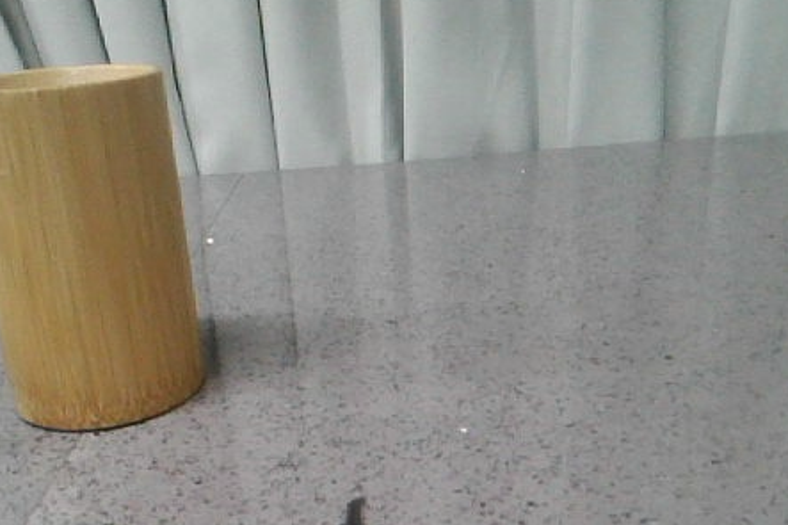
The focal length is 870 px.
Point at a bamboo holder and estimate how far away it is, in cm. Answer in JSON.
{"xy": [64, 150], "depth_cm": 30.1}
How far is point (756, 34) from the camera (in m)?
0.675
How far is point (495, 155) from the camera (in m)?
0.725
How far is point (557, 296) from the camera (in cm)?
43.3
